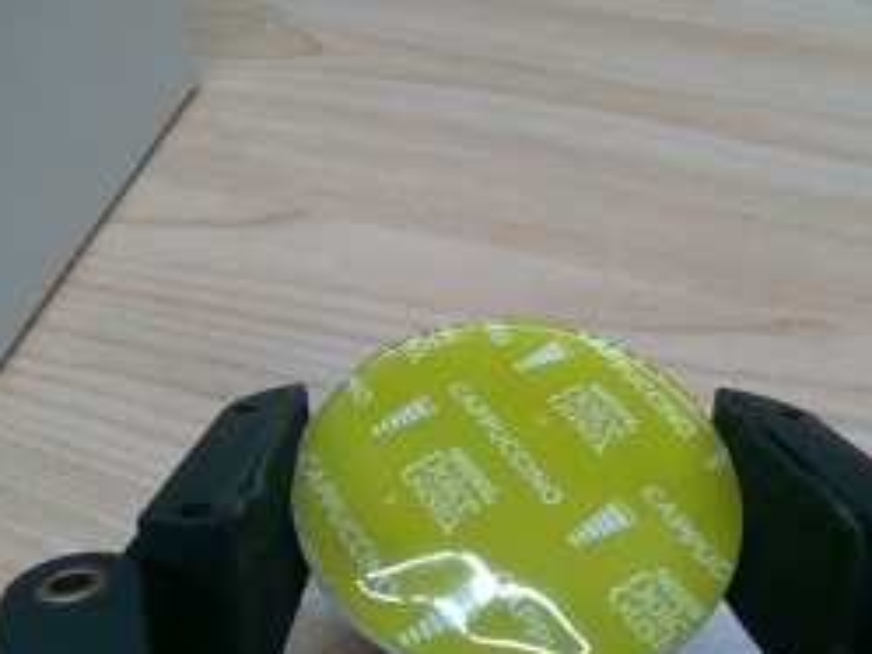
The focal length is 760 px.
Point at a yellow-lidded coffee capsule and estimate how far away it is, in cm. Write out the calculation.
Location: (516, 501)
Opposite edges: (295, 508), (737, 508)
Apparent span = 737 - 295 = 442 px
True span ≈ 4.7 cm
Depth = focal length × true span / apparent span = 760 × 4.7 / 442 = 8.1 cm
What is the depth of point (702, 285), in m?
0.159
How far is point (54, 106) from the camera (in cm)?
14.5
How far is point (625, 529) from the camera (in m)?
0.076
